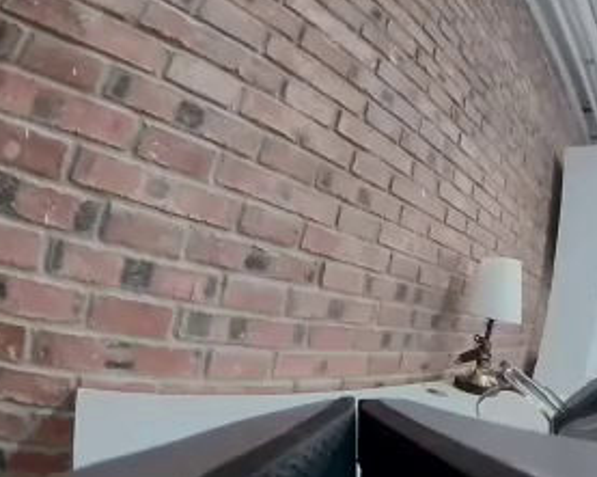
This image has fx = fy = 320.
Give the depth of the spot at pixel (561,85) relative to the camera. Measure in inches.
It's roughly 59.5 inches from the lens.
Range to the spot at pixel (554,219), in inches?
The depth is 56.8 inches.
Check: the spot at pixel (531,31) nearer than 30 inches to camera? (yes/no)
no
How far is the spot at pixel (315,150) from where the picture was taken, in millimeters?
Estimated at 579 millimeters.
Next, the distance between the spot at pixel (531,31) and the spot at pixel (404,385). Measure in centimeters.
171.7 centimeters
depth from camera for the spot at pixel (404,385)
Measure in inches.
Roughly 30.1 inches.
